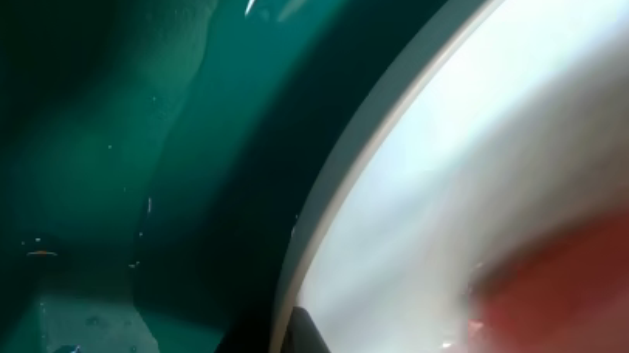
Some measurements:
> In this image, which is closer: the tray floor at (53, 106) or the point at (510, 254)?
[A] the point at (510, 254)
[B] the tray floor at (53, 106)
[B]
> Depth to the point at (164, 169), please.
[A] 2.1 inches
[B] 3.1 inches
[B]
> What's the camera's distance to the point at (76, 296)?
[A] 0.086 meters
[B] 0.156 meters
[A]
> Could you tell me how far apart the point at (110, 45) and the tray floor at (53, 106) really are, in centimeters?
1.2 centimeters
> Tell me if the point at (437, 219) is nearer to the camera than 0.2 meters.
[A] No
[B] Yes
[B]
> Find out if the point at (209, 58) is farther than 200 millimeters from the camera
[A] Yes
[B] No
[B]
